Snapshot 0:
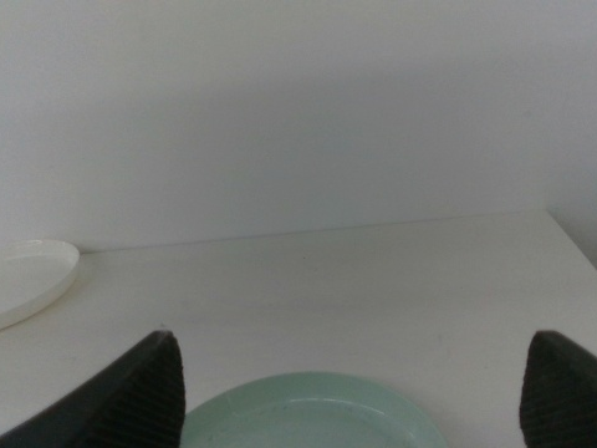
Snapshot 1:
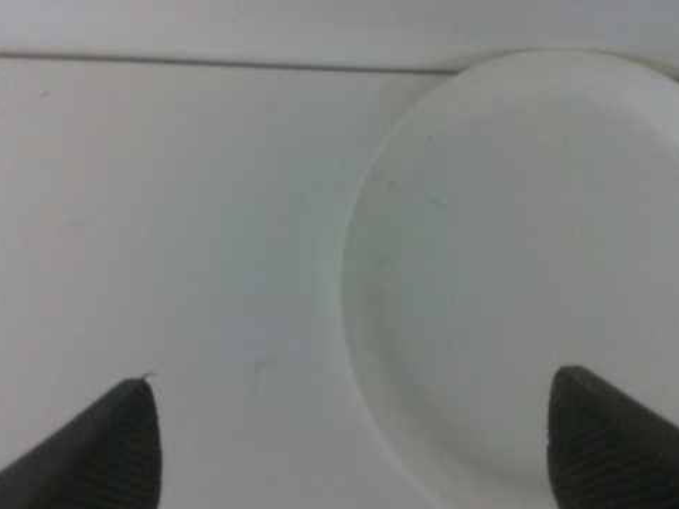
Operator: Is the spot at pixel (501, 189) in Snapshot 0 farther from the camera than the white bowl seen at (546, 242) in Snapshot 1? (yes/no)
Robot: yes
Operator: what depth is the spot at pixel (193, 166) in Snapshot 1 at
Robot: ~25 cm
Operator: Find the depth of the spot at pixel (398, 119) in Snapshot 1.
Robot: ~27 cm
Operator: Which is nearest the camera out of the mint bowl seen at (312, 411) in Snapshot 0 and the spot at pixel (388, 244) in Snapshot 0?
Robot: the mint bowl seen at (312, 411) in Snapshot 0
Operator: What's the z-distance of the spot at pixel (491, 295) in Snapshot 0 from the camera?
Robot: ~49 cm
